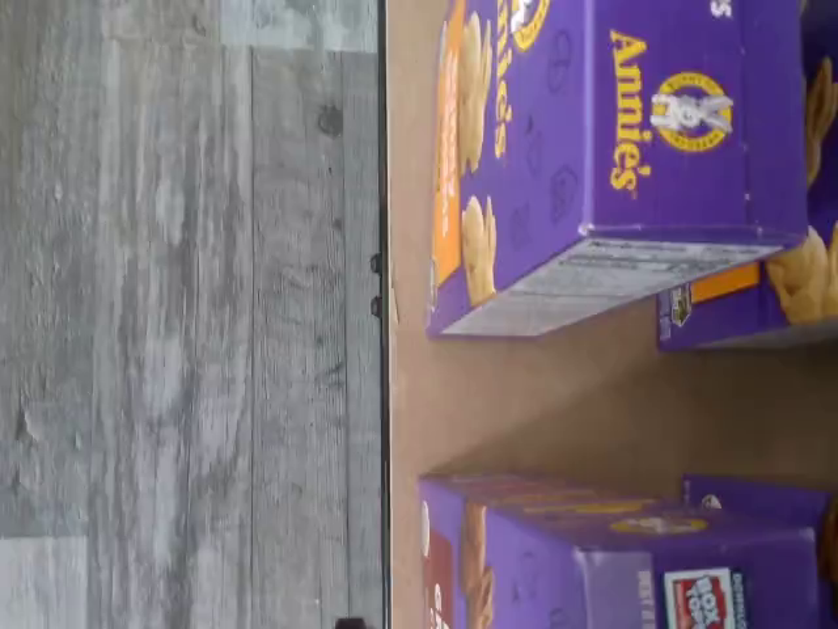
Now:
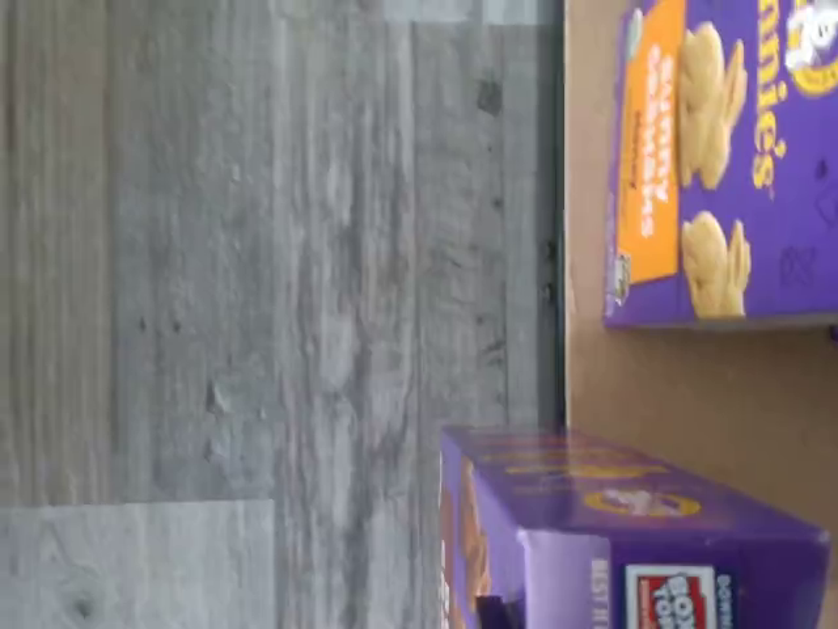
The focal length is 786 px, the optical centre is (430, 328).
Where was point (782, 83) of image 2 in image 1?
[509, 48]
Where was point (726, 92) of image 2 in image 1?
[481, 73]
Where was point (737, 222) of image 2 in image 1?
[488, 198]
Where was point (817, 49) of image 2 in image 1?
[527, 6]
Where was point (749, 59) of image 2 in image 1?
[493, 35]
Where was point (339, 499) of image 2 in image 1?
[161, 535]
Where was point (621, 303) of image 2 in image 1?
[434, 309]
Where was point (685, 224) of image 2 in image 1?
[463, 213]
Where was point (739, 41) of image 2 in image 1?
[488, 20]
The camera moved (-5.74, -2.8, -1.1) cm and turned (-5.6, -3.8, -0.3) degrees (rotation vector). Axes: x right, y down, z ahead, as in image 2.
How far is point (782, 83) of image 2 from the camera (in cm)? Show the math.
Same point in image 1: (509, 48)
Lens distortion: small
Corrected for the turn = (509, 48) rotated by (5.6, 3.8, 0.3) degrees = (568, -45)
Parallax in x = 568 - 782 = -214 px
Pixels from centre = 568 - 430 = 138 px
Depth = (focal length × move right - pixels from centre × move ahead) / parallax = (786 × (-5.74) - 138 × (-1.1)) / (-214) = (-4511.64 - (-151.8)) / (-214) = -4359.84 / (-214) = 20.4 cm
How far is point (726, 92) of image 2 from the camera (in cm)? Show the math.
Same point in image 1: (481, 73)
Lens distortion: small
Corrected for the turn = (481, 73) rotated by (5.6, 3.8, 0.3) degrees = (538, -17)
Parallax in x = 538 - 726 = -188 px
Pixels from centre = 538 - 430 = 108 px
Depth = (focal length × move right - pixels from centre × move ahead) / parallax = (786 × (-5.74) - 108 × (-1.1)) / (-188) = (-4511.64 - (-118.8)) / (-188) = -4392.84 / (-188) = 23.4 cm
